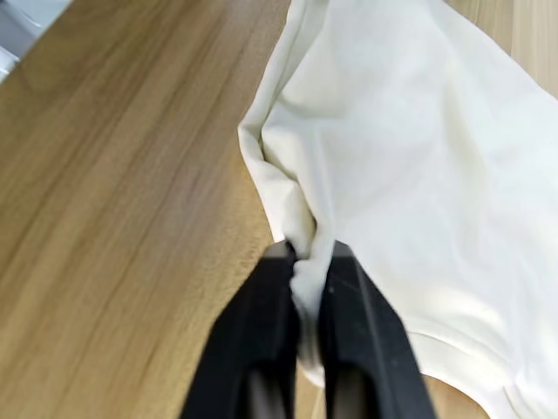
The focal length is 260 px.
Q1. Which of pixel column 185, row 261 and pixel column 457, row 114 is at the greater distance from the camera?
A1. Pixel column 457, row 114.

Q2. What depth would a depth sensor at the camera report for pixel column 517, row 323?
A2. 15.4 cm.

Q3. Could you estimate how far pixel column 365, row 114 is from the camera?
A3. 13.1 cm.

Q4. Pixel column 201, row 223 is how far from the camera?
A4. 10.5 cm.

Q5. Let me know the depth of pixel column 418, row 146.
A5. 14.2 cm.

Q6. Find the distance between pixel column 237, row 271 and the camera.
A6. 10.6 cm.

Q7. Please compute the straight-line distance between pixel column 517, row 323 and pixel column 185, row 261.
A7. 18.7 cm.

Q8. Distance between pixel column 418, row 146 and pixel column 457, row 114 please
A8. 4.2 cm.

